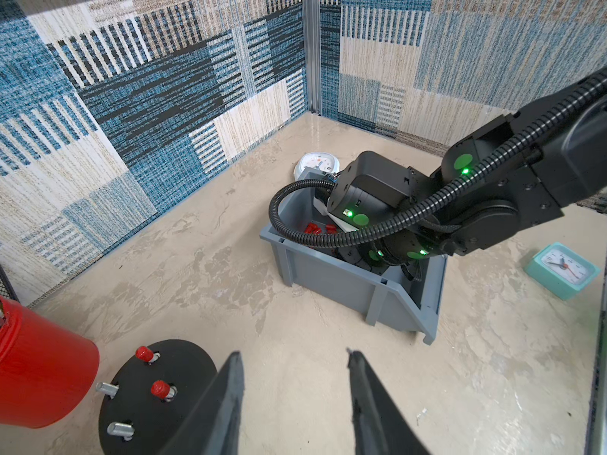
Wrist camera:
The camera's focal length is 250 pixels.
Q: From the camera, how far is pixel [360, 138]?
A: Roughly 26.4 inches
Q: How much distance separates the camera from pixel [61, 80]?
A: Roughly 14.7 inches
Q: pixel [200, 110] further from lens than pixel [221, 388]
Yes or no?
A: Yes
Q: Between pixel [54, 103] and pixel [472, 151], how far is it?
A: Roughly 22.1 inches
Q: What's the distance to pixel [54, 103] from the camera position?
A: Roughly 14.9 inches
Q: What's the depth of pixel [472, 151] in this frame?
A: Roughly 8.4 inches
